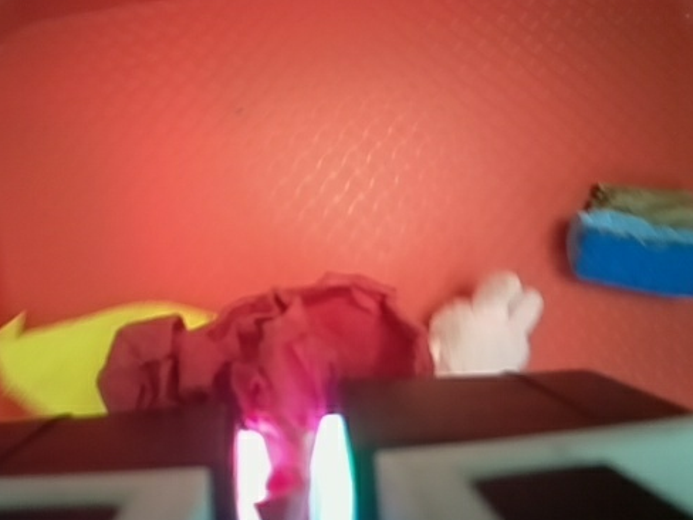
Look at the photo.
1. what is distance of point 615,176 to the camera
0.240 m
2. Estimate how far from the lens point 230,101 is.
0.215 m
3. is point 557,64 further away than 0.1 m from cam
(Y/N)
Y
4. is point 598,121 further away than 0.3 m from cam
(Y/N)
N
5. what's the real distance point 557,64 to point 230,101
0.160 m
6. How much distance separates the camera from point 528,257?
0.237 m
7. From the camera, how far is point 259,282?
0.222 m
8. Give me the direct distance from point 615,176 to point 598,121.
0.029 m
